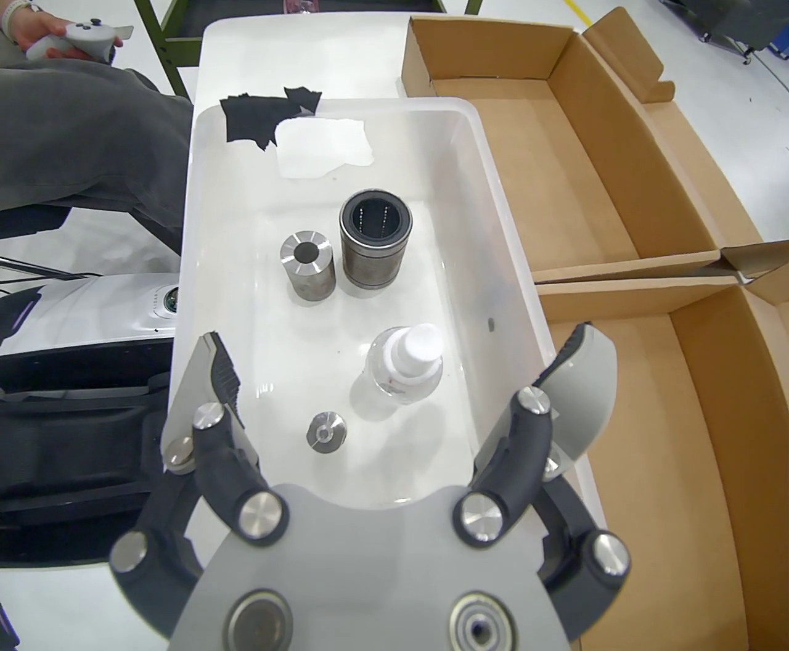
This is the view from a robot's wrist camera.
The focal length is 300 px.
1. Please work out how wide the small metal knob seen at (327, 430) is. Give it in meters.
roughly 0.024m
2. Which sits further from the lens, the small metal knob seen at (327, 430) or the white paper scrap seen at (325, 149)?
The white paper scrap sits farther back.
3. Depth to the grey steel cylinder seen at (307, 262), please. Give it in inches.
Close to 8.4in.
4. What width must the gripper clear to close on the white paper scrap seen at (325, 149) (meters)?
It's about 0.044m across.
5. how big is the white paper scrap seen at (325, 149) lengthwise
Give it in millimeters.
It's about 71mm long.
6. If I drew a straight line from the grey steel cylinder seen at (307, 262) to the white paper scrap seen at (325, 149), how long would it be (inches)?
approx 3.8in
